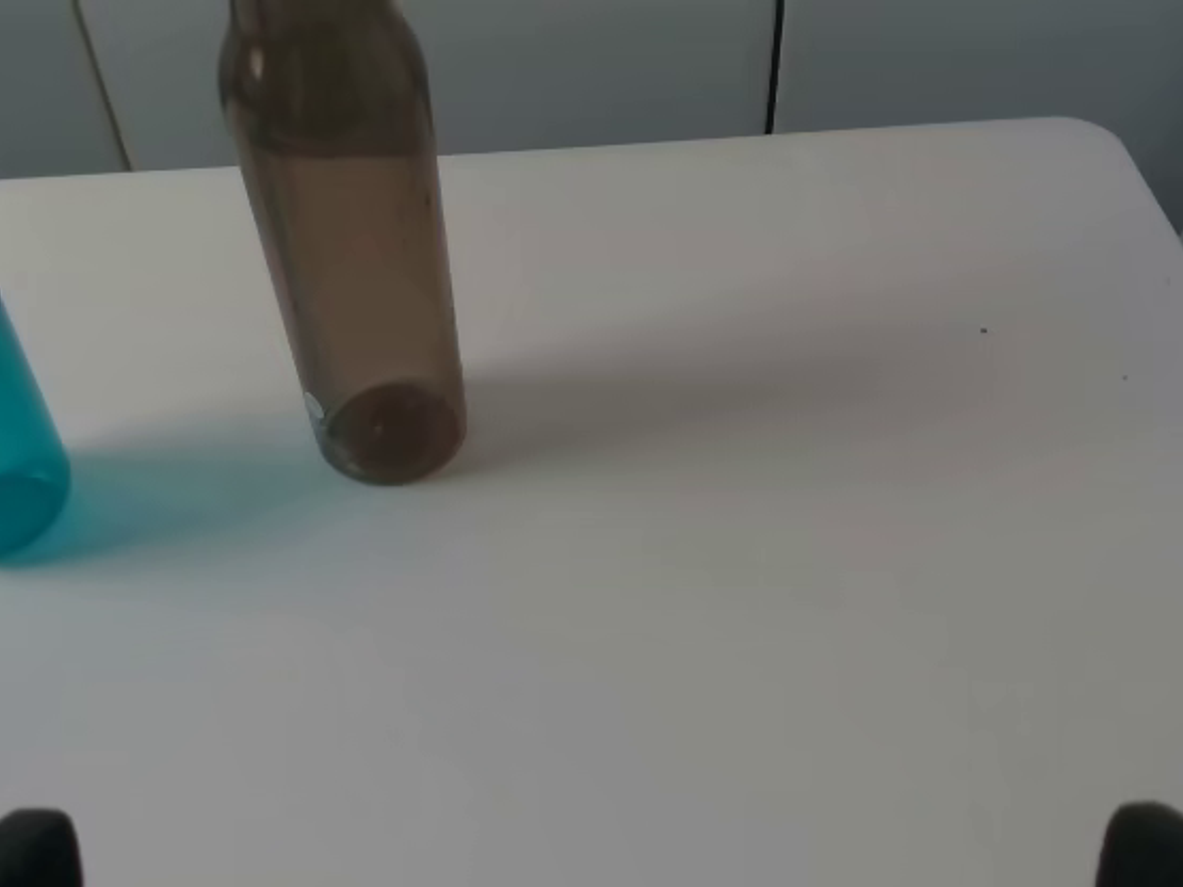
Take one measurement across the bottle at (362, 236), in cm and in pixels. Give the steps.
Real size ≈ 5.9 cm
Opposite edges: (263, 248), (443, 227)
Size in pixels = √((443 - 263)² + (248 - 227)²) = 181 px
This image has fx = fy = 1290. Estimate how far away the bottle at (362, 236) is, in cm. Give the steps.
Distance from the camera = focal length · real size / size in pixels = 1290 · 5.9 / 181 = 42.0 cm
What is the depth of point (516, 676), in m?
0.435
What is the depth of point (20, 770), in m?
0.418
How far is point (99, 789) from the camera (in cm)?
41.2
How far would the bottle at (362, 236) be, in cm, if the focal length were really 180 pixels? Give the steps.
Distance from the camera = focal length · real size / size in pixels = 180 · 5.9 / 181 = 5.9 cm
